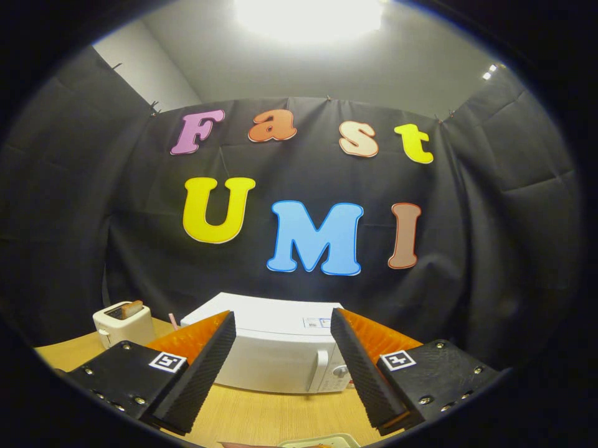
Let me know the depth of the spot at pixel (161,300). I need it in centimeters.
Close to 68.0 centimeters.
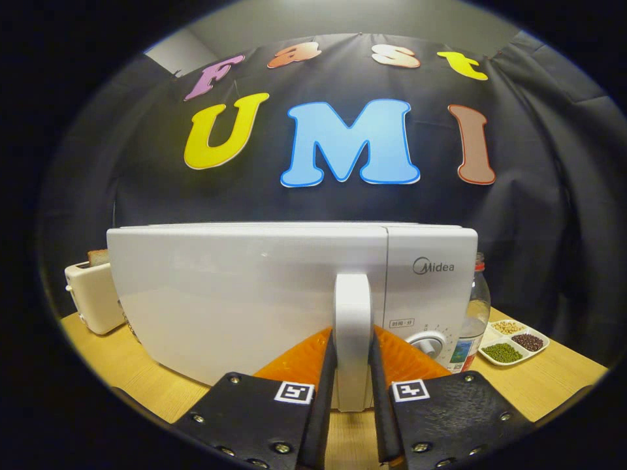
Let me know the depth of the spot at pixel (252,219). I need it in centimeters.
Close to 53.9 centimeters.
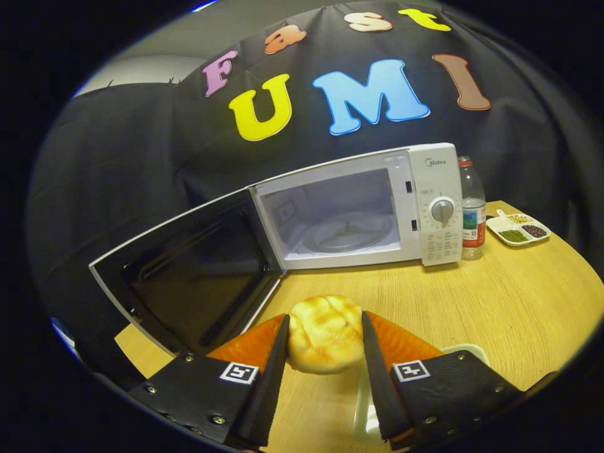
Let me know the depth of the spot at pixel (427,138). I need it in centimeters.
Close to 49.6 centimeters.
